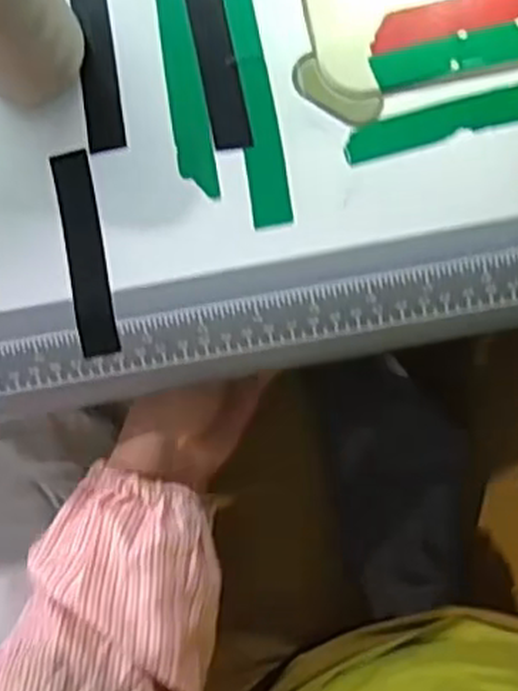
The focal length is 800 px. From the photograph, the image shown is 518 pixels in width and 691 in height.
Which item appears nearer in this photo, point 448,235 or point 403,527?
point 448,235

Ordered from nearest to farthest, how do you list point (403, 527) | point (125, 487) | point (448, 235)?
point (448, 235) → point (125, 487) → point (403, 527)

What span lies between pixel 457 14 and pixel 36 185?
7.95 inches

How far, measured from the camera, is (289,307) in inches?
14.12

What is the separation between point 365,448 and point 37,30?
0.790 m

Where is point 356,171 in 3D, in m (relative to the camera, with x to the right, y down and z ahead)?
(0.043, -0.076, 0.359)

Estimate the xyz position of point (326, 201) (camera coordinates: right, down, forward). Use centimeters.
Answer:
(3.0, -6.3, 35.8)

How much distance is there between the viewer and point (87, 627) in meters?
0.373

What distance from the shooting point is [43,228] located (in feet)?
1.196

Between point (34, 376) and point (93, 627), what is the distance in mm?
122

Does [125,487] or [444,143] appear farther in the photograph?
[125,487]

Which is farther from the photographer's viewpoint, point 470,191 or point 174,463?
point 174,463

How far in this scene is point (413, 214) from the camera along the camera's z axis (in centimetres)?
35.5

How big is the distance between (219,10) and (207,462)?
22.6 cm

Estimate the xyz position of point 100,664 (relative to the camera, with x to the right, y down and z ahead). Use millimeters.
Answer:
(-75, 151, 369)

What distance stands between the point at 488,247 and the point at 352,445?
70.0 centimetres

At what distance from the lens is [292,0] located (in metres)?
0.373

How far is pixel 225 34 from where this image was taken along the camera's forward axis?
0.372 meters

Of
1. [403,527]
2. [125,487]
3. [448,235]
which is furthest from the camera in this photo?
[403,527]

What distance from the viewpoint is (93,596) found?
37.6cm

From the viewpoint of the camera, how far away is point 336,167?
1.179ft

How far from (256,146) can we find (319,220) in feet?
0.144

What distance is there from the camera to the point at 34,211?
366 mm
